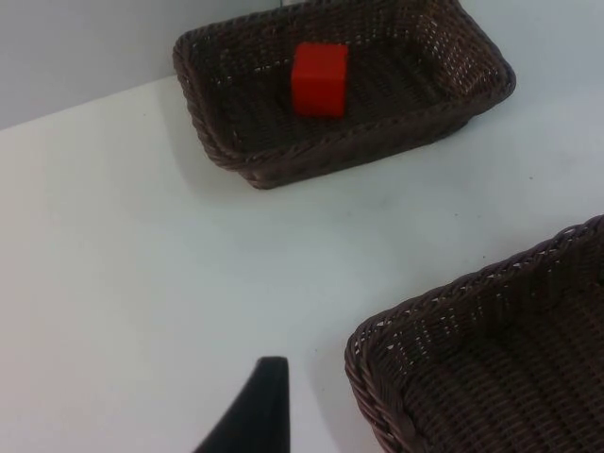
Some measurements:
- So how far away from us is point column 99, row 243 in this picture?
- ~52.5 centimetres.
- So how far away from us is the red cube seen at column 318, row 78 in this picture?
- ~53.9 centimetres.
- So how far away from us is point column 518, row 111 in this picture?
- ~60.5 centimetres.
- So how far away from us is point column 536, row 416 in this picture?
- ~42.0 centimetres.
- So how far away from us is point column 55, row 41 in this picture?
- ~55.8 centimetres.
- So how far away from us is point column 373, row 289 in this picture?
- ~49.3 centimetres.
